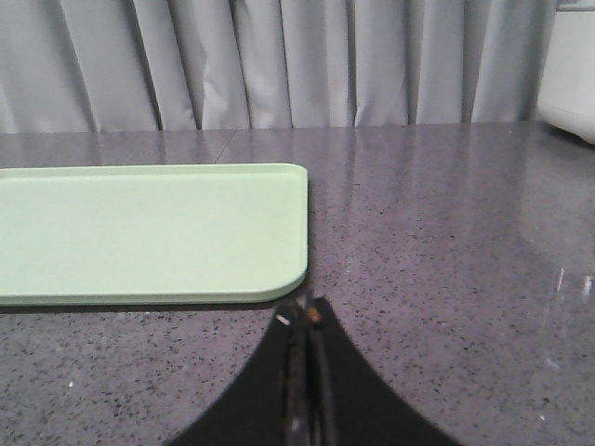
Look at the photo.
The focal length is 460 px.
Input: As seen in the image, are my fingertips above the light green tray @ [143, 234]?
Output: no
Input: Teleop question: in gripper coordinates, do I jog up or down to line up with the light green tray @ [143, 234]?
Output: down
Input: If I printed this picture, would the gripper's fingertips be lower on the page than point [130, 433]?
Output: no
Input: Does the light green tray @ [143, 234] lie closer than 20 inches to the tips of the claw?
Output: yes
